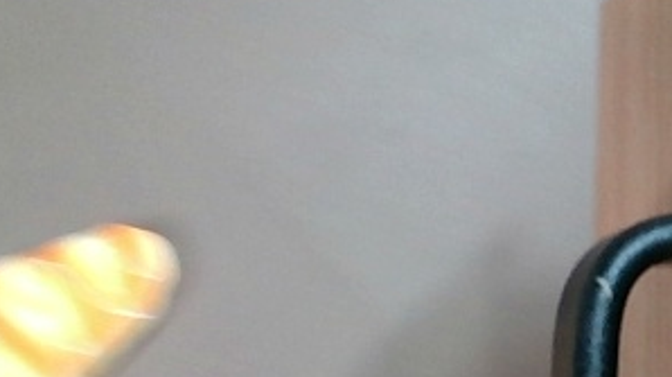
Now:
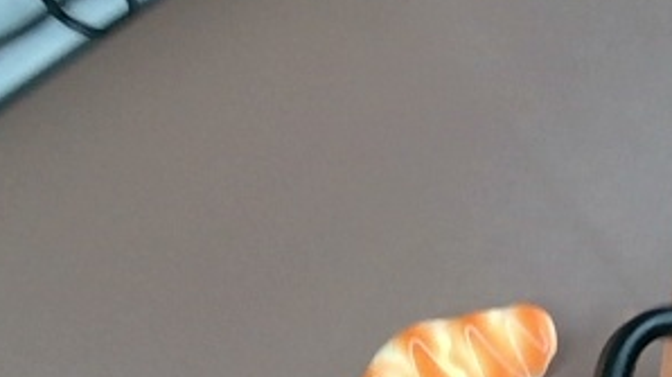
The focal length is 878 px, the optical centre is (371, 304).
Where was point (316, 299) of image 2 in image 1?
out of view
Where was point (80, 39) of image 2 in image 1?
out of view
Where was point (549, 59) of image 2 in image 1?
out of view
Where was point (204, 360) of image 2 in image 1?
out of view
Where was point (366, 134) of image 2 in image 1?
out of view
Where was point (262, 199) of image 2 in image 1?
out of view
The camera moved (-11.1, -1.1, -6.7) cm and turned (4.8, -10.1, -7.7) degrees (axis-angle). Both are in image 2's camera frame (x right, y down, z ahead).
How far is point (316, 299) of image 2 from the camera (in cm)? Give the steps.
Same point in image 1: out of view, so can't triangulate
Depth by eye ~ 45.6 cm
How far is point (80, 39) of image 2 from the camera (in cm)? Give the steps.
Same point in image 1: out of view, so can't triangulate
Depth by eye ~ 49.9 cm
